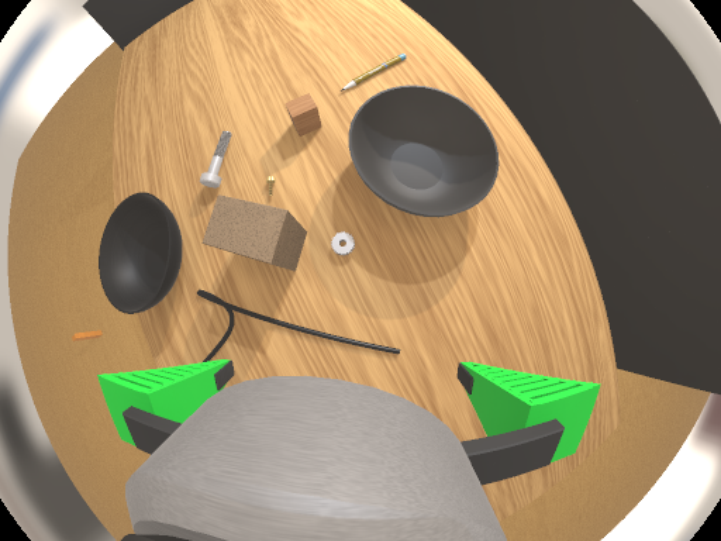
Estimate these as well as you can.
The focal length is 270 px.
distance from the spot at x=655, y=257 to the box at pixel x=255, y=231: 65.0cm
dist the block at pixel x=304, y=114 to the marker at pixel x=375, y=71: 15.0cm
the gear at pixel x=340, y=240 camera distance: 30.3cm
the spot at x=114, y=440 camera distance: 115.0cm
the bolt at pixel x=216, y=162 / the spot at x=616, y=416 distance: 82.9cm
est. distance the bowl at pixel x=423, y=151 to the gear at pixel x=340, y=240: 16.4cm
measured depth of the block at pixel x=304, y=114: 28.7cm
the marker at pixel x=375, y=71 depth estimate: 32.6cm
